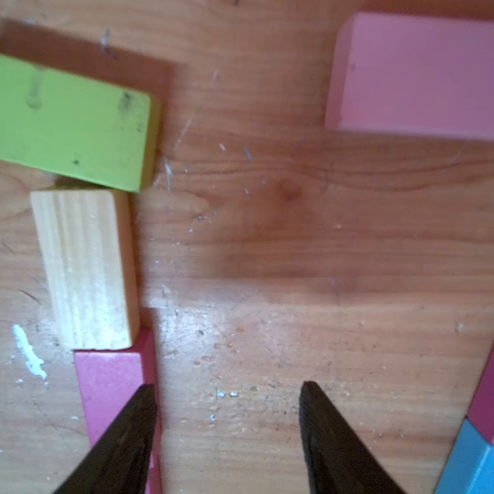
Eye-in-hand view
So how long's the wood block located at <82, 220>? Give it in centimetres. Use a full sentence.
The maximum extent of the wood block located at <82, 220> is roughly 6.0 centimetres.
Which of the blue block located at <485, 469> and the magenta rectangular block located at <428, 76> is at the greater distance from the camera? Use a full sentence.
Of the blue block located at <485, 469> and the magenta rectangular block located at <428, 76>, the one with the larger depth is the blue block.
